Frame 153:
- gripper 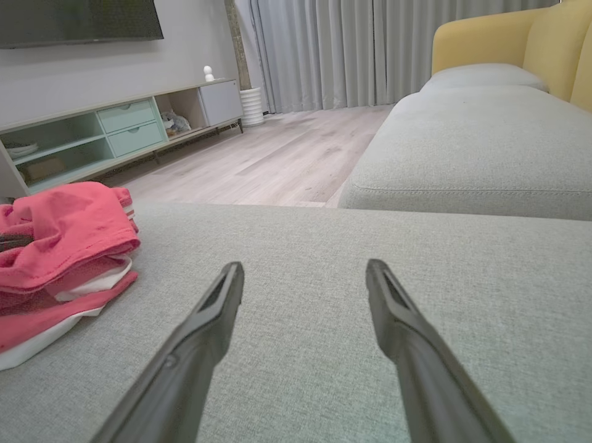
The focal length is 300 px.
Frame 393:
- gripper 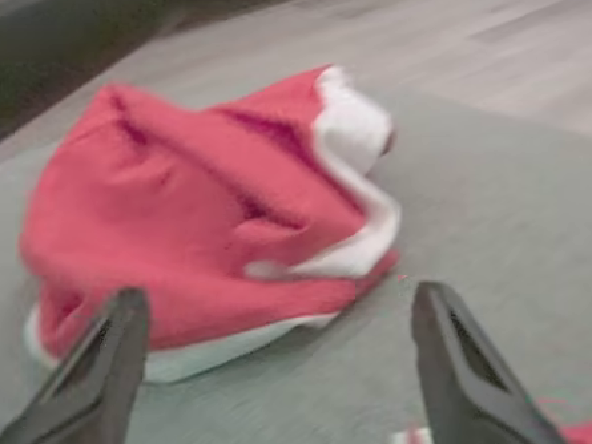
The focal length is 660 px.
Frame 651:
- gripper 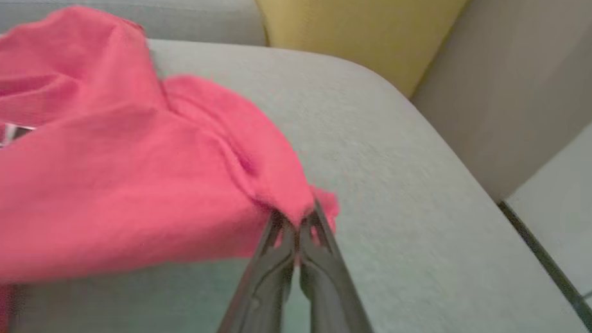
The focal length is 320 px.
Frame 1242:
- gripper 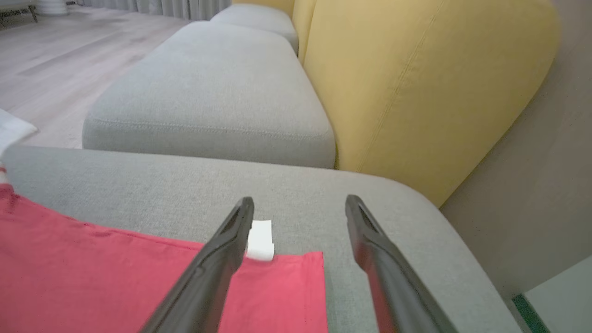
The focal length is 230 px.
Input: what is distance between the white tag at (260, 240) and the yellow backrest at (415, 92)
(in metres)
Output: The white tag at (260, 240) and the yellow backrest at (415, 92) sit about 0.37 metres from each other.
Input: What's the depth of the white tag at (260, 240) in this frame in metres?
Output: From the viewpoint of this photo, the white tag at (260, 240) is 0.24 metres away.
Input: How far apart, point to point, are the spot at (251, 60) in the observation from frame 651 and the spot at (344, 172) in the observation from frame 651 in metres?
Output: The estimated distance from the spot at (344, 172) in the observation from frame 651 to the spot at (251, 60) in the observation from frame 651 is 0.18 metres.
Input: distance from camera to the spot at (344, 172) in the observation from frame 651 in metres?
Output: The camera sees the spot at (344, 172) in the observation from frame 651 at a depth of 0.25 metres.
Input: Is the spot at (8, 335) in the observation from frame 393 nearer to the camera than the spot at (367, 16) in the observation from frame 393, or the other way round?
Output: Of the spot at (367, 16) in the observation from frame 393 and the spot at (8, 335) in the observation from frame 393, the lower depth value goes to the spot at (8, 335) in the observation from frame 393.
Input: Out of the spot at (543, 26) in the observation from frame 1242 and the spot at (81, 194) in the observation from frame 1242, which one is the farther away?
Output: Of the pair the spot at (543, 26) in the observation from frame 1242 and the spot at (81, 194) in the observation from frame 1242, the one farther out is the spot at (543, 26) in the observation from frame 1242.
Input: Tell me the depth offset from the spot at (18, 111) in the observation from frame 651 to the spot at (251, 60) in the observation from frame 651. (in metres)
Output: Seen from the camera, the spot at (251, 60) in the observation from frame 651 lies further off than the spot at (18, 111) in the observation from frame 651 by about 0.17 metres.
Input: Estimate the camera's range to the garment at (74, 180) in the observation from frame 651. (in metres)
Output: The camera sees the garment at (74, 180) in the observation from frame 651 at a depth of 0.11 metres.
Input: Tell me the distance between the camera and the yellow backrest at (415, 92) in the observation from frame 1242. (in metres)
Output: The range from the camera to the yellow backrest at (415, 92) in the observation from frame 1242 is 0.40 metres.
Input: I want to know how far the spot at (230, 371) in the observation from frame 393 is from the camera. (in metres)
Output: The spot at (230, 371) in the observation from frame 393 sits 0.24 metres from the camera.
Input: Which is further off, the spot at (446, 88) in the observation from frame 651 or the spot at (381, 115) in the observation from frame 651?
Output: Of the spot at (446, 88) in the observation from frame 651 and the spot at (381, 115) in the observation from frame 651, the one with the larger depth is the spot at (446, 88) in the observation from frame 651.
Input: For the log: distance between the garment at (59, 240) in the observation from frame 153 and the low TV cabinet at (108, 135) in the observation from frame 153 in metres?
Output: A string stretched from the garment at (59, 240) in the observation from frame 153 to the low TV cabinet at (108, 135) in the observation from frame 153 would measure 2.00 metres.
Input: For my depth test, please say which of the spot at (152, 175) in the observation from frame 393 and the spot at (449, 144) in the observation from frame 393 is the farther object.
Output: Looking at the spot at (152, 175) in the observation from frame 393 and the spot at (449, 144) in the observation from frame 393, the one further back is the spot at (449, 144) in the observation from frame 393.
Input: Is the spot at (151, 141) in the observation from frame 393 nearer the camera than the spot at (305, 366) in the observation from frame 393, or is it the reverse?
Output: In the depth comparison of the spot at (151, 141) in the observation from frame 393 and the spot at (305, 366) in the observation from frame 393, the closer one is the spot at (305, 366) in the observation from frame 393.
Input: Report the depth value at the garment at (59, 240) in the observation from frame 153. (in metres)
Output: The image puts the garment at (59, 240) in the observation from frame 153 at a depth of 0.28 metres.
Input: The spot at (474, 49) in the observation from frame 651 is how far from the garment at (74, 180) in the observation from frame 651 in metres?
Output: The direct distance between the garment at (74, 180) in the observation from frame 651 and the spot at (474, 49) in the observation from frame 651 works out to 0.64 metres.
